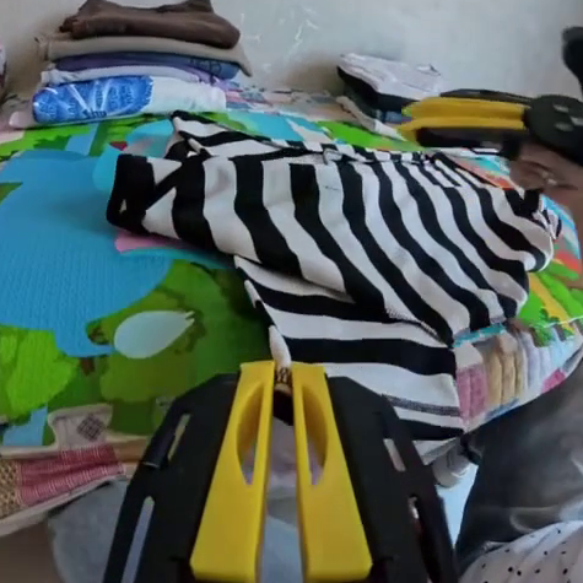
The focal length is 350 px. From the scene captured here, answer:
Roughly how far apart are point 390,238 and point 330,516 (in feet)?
1.374

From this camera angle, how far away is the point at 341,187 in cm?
46.9

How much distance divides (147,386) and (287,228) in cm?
22.8

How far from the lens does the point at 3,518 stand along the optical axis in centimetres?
15.9

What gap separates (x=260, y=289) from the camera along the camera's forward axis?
337 mm

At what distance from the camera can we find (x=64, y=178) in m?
0.447

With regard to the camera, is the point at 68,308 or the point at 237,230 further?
the point at 237,230

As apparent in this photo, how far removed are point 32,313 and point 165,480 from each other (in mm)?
290

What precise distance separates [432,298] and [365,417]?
12.98 inches

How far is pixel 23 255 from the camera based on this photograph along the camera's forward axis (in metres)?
0.314

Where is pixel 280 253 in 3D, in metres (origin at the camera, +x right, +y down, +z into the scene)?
(-0.011, -0.040, 0.359)

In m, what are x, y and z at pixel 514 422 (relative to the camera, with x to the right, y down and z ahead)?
(0.424, 0.228, 0.537)

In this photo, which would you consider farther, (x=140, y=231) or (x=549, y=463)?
(x=549, y=463)

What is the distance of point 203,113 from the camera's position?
2.426ft

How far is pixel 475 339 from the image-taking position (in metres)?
0.379

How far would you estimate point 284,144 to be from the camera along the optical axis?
2.116ft

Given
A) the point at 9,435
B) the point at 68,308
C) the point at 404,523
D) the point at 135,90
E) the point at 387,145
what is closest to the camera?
the point at 404,523

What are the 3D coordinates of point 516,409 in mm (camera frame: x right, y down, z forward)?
(429, 205, 547)

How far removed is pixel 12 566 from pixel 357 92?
57.55 inches

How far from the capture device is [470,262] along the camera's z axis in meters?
0.455

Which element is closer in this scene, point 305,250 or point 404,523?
point 404,523

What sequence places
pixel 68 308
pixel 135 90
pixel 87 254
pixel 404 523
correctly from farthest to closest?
1. pixel 135 90
2. pixel 87 254
3. pixel 68 308
4. pixel 404 523

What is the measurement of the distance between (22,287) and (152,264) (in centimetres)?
13.8
